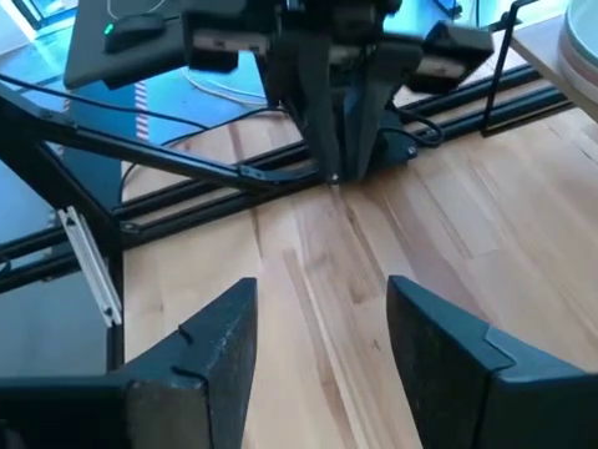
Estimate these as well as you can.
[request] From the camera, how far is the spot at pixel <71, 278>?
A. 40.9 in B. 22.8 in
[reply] B
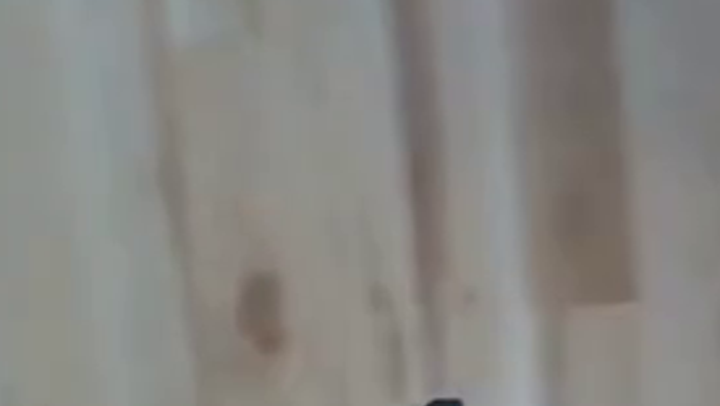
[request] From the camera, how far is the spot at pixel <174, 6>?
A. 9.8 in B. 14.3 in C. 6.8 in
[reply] B
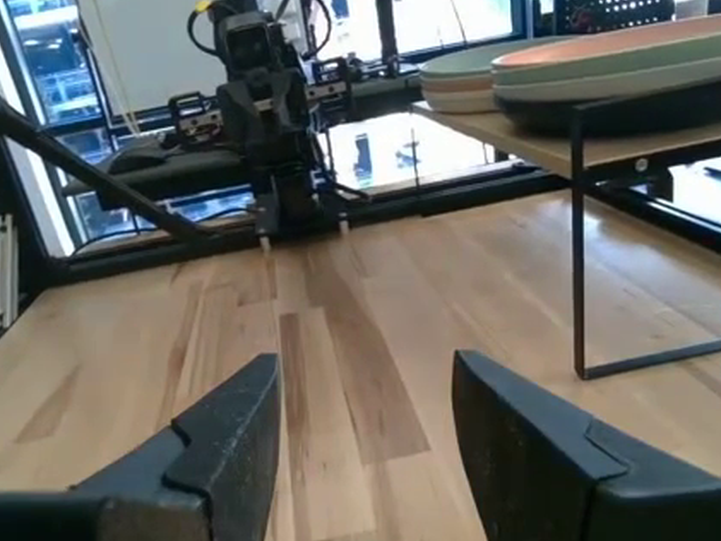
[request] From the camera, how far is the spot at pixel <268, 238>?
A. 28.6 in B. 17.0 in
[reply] A
